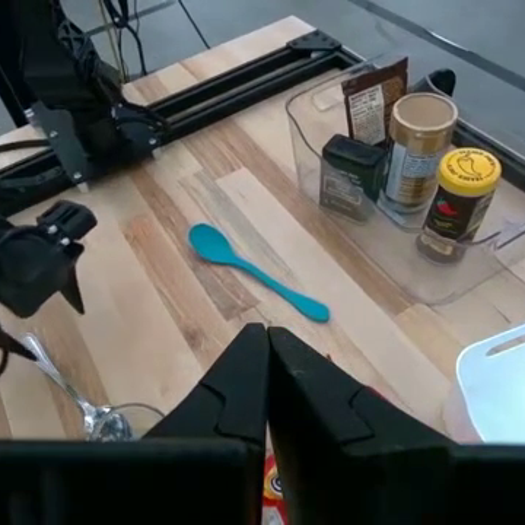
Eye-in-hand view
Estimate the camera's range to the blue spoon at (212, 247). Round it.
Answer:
Approx. 52cm.
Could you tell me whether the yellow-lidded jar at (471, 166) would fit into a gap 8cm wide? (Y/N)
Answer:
Y.
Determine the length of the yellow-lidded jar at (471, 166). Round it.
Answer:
Approx. 12cm.
